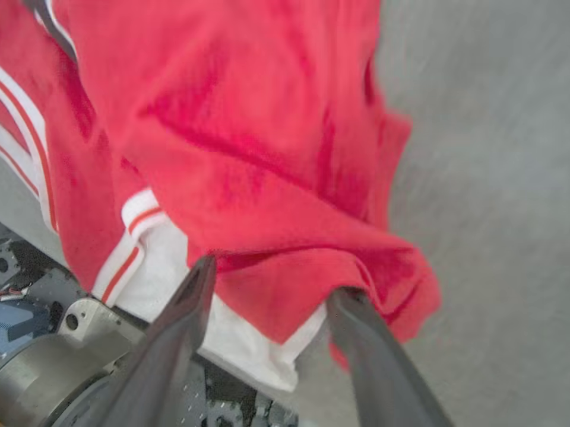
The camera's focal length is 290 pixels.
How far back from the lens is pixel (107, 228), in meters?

about 0.158 m

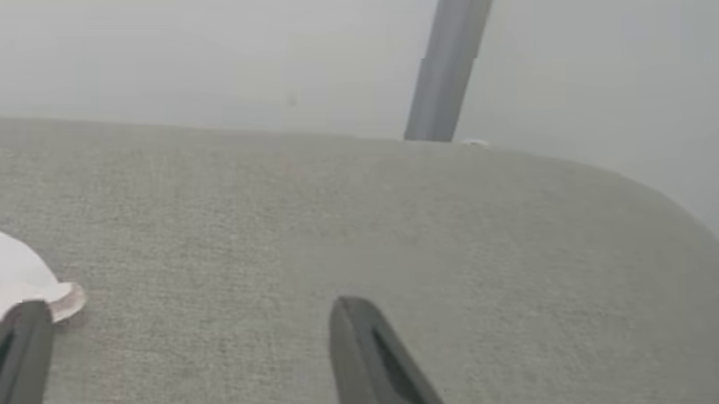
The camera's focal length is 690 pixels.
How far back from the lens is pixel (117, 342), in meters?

about 0.227 m

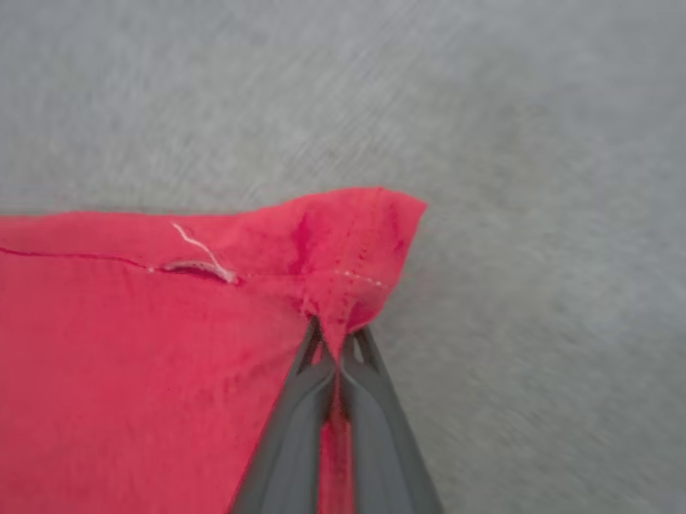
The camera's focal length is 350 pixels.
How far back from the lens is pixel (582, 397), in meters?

about 0.125 m

